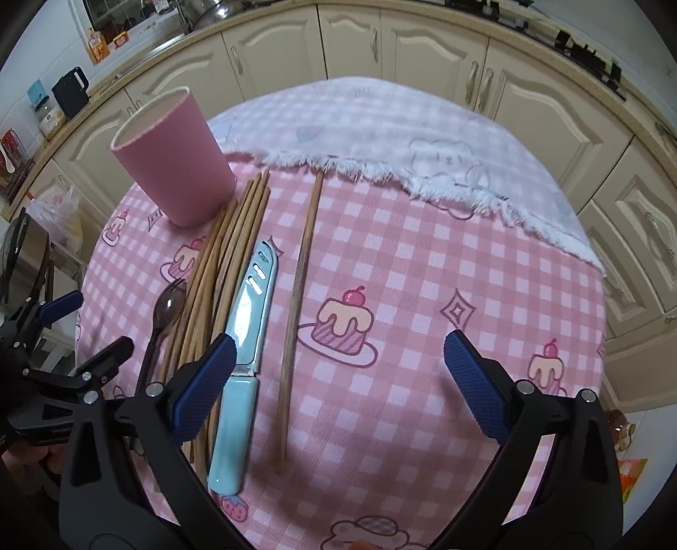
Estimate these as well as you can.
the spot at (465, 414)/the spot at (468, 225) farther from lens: the spot at (468, 225)
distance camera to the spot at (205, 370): 79 mm
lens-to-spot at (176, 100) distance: 158 mm
